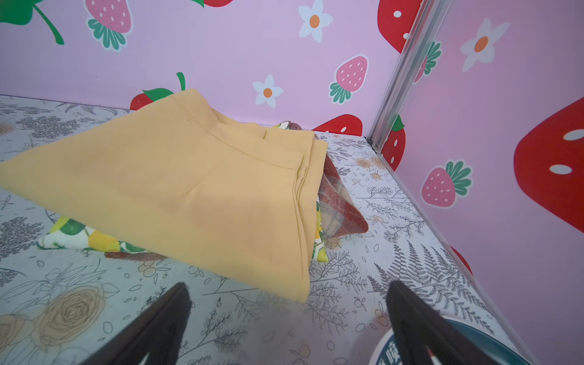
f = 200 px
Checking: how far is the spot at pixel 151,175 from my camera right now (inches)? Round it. 7 in
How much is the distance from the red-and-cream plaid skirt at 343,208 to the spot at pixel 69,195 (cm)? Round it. 25 cm
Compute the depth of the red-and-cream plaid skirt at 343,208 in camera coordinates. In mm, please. 255 mm
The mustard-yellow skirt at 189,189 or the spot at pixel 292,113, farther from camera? The spot at pixel 292,113
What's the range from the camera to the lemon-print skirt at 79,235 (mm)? 156 mm
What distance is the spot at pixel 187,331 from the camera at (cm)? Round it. 16 cm
